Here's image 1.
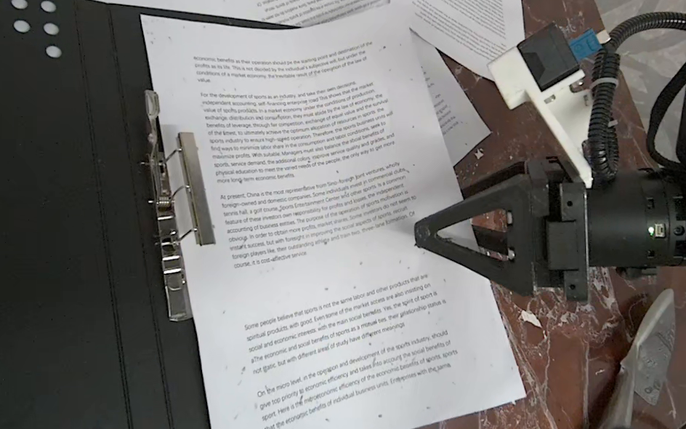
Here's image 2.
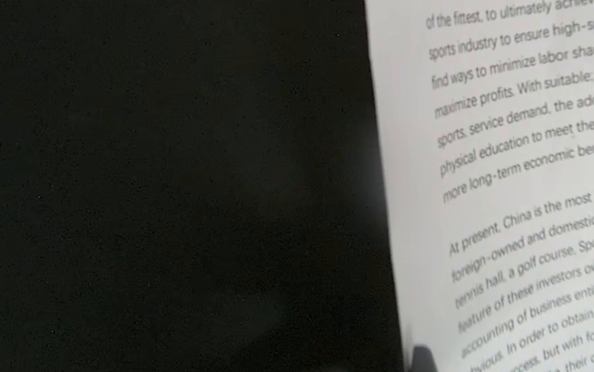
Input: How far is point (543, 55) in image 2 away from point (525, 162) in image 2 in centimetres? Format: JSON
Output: {"value_cm": 2.5}
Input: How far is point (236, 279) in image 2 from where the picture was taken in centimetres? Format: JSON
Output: {"value_cm": 10.5}
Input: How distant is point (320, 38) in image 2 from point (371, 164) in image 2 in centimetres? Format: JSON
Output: {"value_cm": 2.9}
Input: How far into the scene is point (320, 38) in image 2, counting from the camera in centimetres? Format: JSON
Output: {"value_cm": 9.8}
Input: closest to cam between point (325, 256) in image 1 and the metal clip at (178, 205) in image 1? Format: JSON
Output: {"value": "metal clip at (178, 205) in image 1"}
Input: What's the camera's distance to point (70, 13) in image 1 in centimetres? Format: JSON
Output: {"value_cm": 30.8}
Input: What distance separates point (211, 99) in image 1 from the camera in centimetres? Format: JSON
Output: {"value_cm": 34.5}
